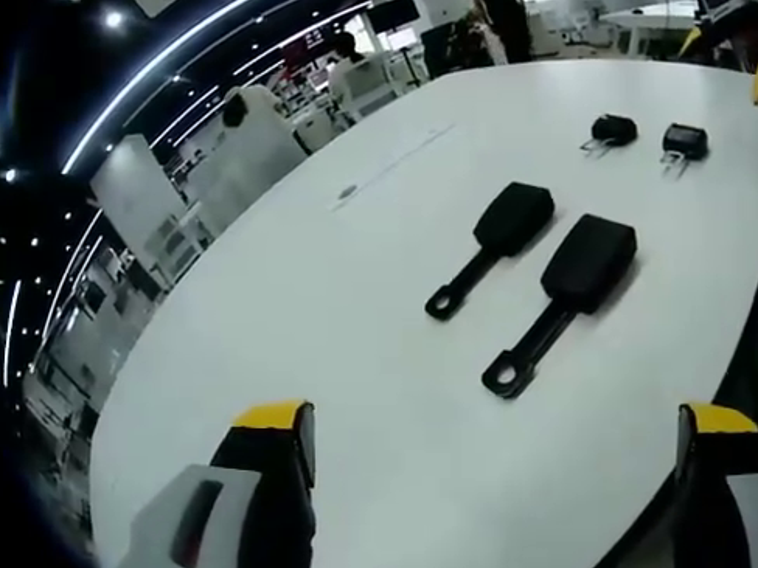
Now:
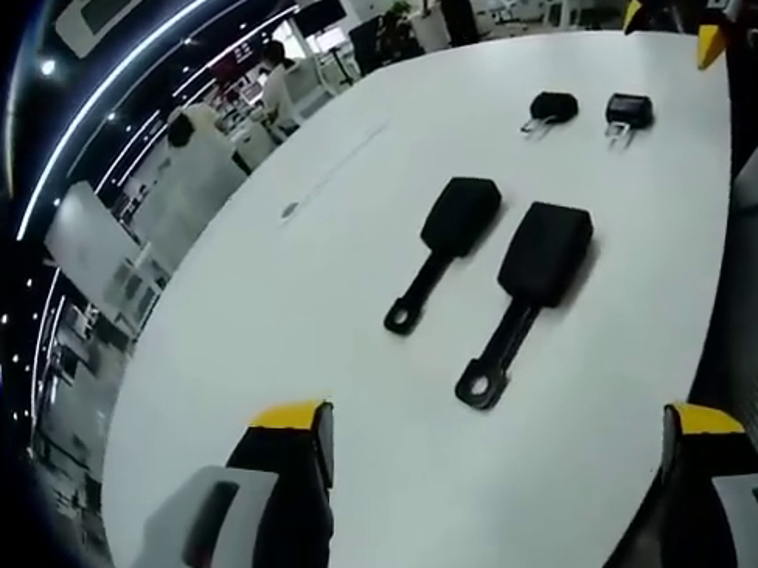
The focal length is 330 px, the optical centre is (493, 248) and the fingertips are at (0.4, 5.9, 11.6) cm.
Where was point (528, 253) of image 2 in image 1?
[573, 260]
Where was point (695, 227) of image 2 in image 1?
[735, 254]
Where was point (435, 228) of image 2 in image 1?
[488, 227]
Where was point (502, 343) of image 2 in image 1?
[535, 340]
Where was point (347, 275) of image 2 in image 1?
[394, 260]
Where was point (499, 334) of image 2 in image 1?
[534, 330]
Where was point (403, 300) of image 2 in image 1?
[447, 287]
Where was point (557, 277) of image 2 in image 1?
[597, 285]
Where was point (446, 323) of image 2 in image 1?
[485, 314]
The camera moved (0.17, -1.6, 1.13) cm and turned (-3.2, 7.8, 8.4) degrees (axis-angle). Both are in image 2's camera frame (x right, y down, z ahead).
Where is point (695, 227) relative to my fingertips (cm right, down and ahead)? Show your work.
Match in image 1: (735, 254)
Lens distortion: too large to triangulate
Depth ≈ 22.9 cm
Right of the camera ≈ 16.2 cm
Down from the camera ≈ -1.7 cm
Offset = (right, down, depth) - fingertips = (16.2, -1.7, 22.9) - (0.4, 5.9, 11.6) = (15.8, -7.6, 11.3) cm
Between the fingers? no
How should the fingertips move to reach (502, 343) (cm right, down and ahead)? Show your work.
Match in image 1: (535, 340)
Lens distortion: small
With the camera's turn undone = (535, 340) rotated by (3.2, -7.8, -8.4) degrees = (501, 316)
Disparity in y = 316 - 343 = -27 px
Pixels from centre = 316 - 248 = 68 px
Depth = (focal length * move down - pixels from centre * move ahead) / disparity = (330 * (-1.6) - 68 * 1.13) / (-27) = (-528 - 76.84) / (-27) = -604.84 / (-27) = 22.4 cm
Right of the camera ≈ 0.6 cm
Down from the camera ≈ 6.6 cm
Offset = (right, down, depth) - fingertips = (0.6, 6.6, 22.4) - (0.4, 5.9, 11.6) = (0.2, 0.7, 10.8) cm
Between the fingers? no
